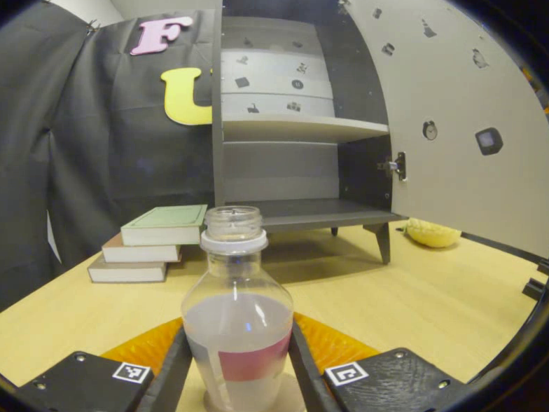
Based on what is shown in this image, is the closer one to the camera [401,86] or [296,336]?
[296,336]

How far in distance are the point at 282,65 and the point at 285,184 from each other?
1.552 ft

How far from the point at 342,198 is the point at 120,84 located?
1.017 metres

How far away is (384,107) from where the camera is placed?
424 millimetres

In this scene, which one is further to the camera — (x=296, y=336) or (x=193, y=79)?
(x=193, y=79)

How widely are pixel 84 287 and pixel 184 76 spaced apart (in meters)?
0.906

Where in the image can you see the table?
(425, 303)

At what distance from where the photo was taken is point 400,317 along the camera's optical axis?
273 millimetres

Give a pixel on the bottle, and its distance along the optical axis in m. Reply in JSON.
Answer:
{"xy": [238, 332], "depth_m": 0.090}

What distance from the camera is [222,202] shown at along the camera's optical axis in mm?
344

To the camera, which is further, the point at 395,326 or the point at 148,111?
the point at 148,111

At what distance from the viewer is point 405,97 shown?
34.3 cm

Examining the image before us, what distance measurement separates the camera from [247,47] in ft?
1.949

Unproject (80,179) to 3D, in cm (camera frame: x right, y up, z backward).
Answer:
(-75.7, 12.8, -63.3)

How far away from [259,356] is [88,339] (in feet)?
0.949

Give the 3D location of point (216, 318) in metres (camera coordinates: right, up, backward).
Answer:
(-0.026, -0.062, -0.093)

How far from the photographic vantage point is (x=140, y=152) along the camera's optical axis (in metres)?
0.702

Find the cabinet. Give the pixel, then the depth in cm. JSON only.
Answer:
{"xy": [285, 107], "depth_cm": 64.3}

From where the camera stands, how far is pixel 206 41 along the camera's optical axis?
0.742 m

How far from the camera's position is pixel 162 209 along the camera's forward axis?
596 mm
